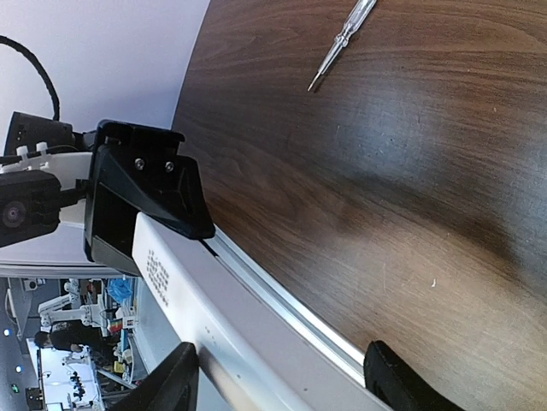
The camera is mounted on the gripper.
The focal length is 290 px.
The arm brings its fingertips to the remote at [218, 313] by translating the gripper 2.0 centimetres left, 2.1 centimetres up and 0.2 centimetres forward.
